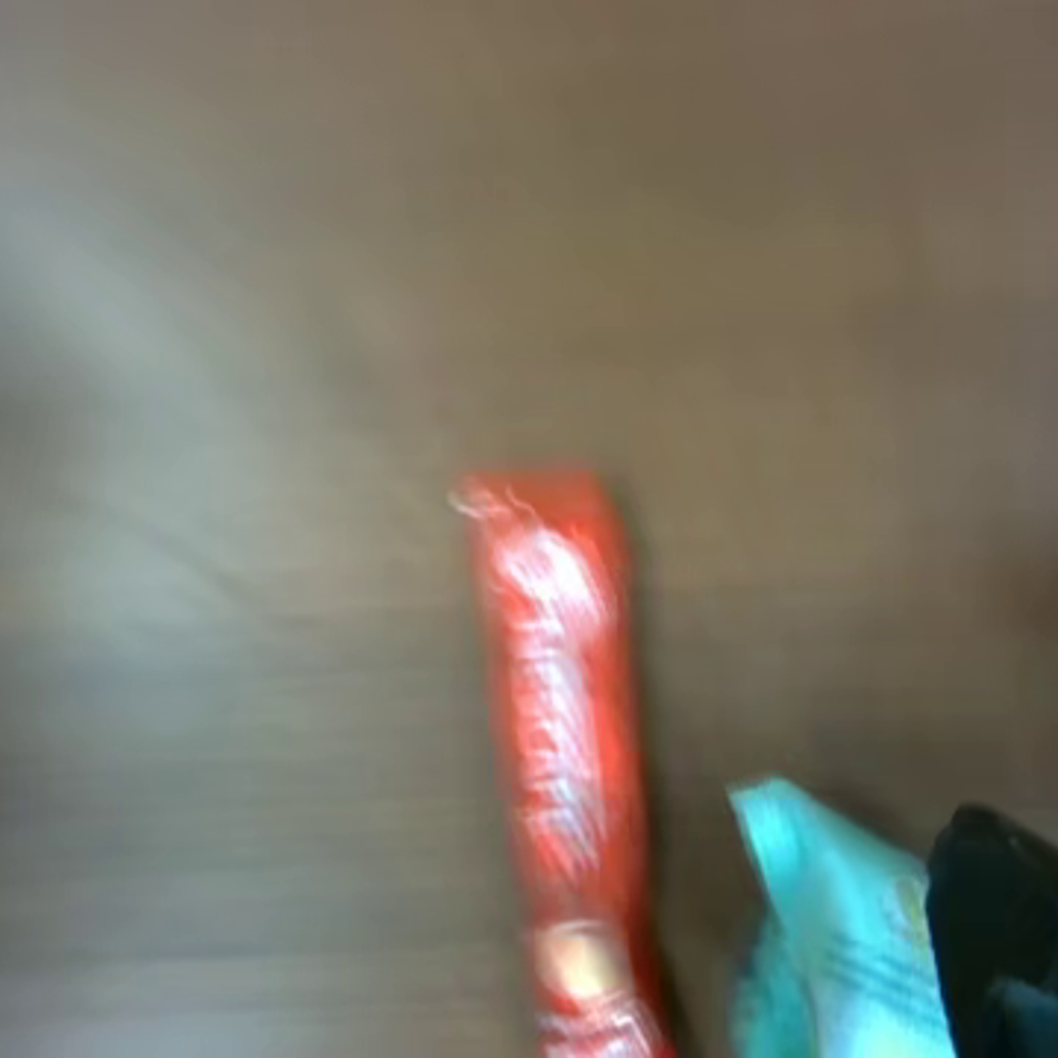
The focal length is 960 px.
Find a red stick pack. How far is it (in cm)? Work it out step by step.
Position in the image: (548, 542)
Endpoints: (505, 776), (636, 756)
Size in pixels = √((636 − 505)² + (776 − 756)²) = 133 px
True size ≈ 3.3 cm
Depth = focal length × true size ÷ size in pixels = 960 × 3.3 ÷ 133 = 23.8 cm
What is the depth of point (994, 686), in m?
0.225
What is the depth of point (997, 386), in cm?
23.1
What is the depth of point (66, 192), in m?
0.273
